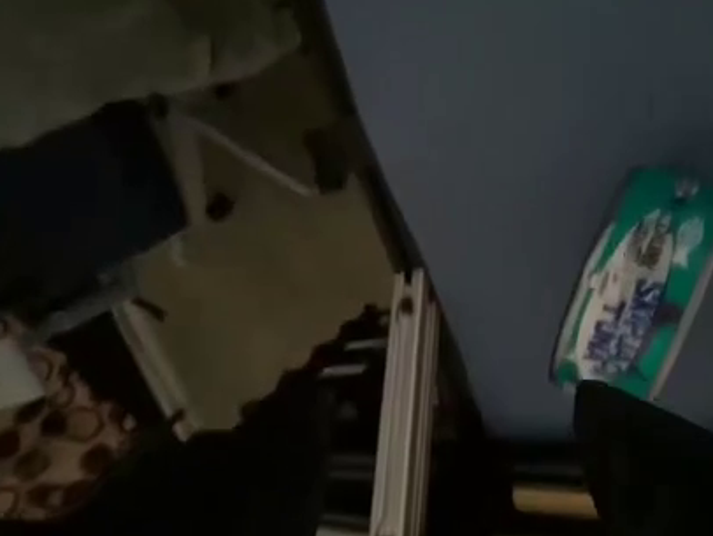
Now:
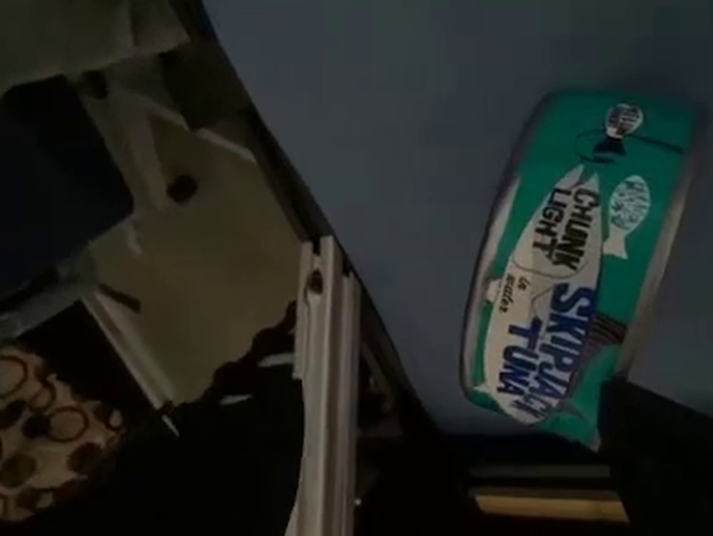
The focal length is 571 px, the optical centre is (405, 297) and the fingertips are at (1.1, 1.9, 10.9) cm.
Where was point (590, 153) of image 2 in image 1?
[665, 204]
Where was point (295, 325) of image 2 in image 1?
[374, 340]
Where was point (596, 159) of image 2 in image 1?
[669, 206]
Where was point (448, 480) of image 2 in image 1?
[496, 476]
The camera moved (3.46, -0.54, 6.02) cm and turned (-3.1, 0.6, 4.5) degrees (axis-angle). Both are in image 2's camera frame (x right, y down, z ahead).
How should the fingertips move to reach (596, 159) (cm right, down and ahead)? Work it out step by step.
Match in image 1: (669, 206)
Lens distortion: too large to triangulate
Estimated depth: about 12.0 cm
Right of the camera = (x - centre x) * depth / focal length = (596 - 405) * 12.0 / 571 = 4.0 cm
Down from the camera = (y - centre y) * depth / focal length = (159 - 297) * 12.0 / 571 = -2.9 cm
Offset = (right, down, depth) - fingertips = (4.0, -2.9, 12.0) - (1.1, 1.9, 10.9) = (2.9, -4.8, 1.1) cm
If I closed now, would that point be between the fingertips? no
